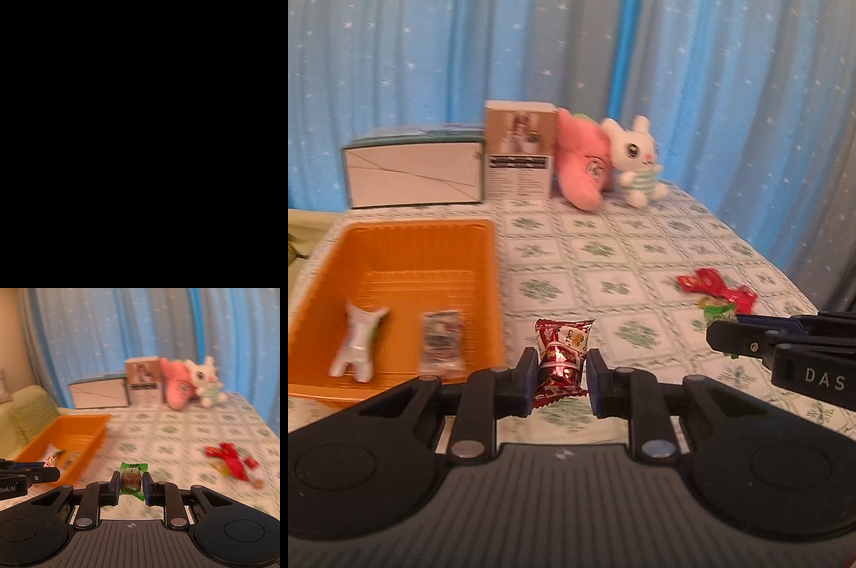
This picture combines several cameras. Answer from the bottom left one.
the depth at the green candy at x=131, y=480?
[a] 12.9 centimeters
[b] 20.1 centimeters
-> a
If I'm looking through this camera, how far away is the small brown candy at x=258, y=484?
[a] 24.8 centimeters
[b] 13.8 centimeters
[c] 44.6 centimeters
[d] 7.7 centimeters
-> a
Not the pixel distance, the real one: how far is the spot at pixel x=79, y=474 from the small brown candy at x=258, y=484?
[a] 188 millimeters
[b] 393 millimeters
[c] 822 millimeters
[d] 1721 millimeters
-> b
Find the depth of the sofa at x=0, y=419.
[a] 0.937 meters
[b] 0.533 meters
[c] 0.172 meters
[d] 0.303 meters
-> a
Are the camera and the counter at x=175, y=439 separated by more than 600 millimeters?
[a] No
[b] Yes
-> a
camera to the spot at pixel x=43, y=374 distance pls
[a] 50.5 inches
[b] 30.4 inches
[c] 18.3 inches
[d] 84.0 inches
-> a
